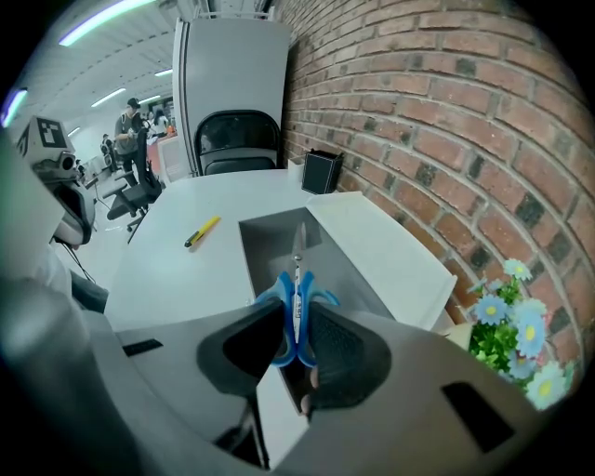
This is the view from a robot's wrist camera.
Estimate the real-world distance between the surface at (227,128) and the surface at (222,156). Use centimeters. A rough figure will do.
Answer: about 15 centimeters
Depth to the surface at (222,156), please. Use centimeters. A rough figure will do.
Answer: about 63 centimeters
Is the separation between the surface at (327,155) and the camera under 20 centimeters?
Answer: nope
